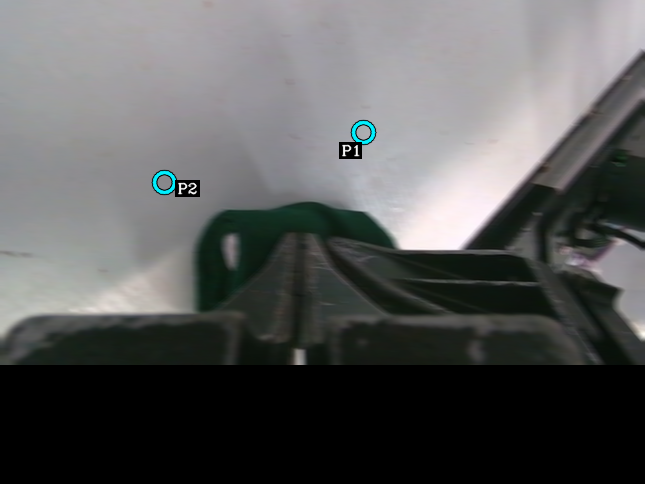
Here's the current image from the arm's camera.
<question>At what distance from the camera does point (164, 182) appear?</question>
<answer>0.136 metres</answer>
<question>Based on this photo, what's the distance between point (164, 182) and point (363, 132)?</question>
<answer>0.093 metres</answer>
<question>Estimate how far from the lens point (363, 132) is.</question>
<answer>0.188 metres</answer>
